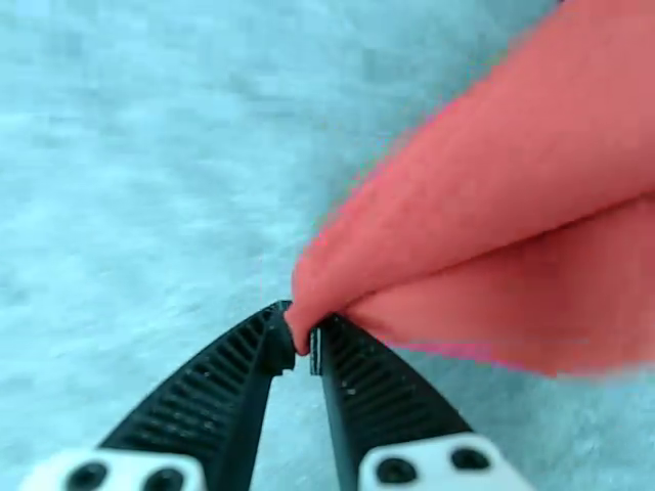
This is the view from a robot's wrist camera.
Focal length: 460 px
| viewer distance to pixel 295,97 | 0.14 m. |
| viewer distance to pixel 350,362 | 0.11 m. |
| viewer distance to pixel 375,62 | 0.14 m. |
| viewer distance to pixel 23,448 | 0.18 m. |
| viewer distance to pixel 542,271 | 0.13 m. |
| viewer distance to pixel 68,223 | 0.15 m. |
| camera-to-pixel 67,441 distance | 0.18 m. |
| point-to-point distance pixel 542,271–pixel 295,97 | 0.09 m. |
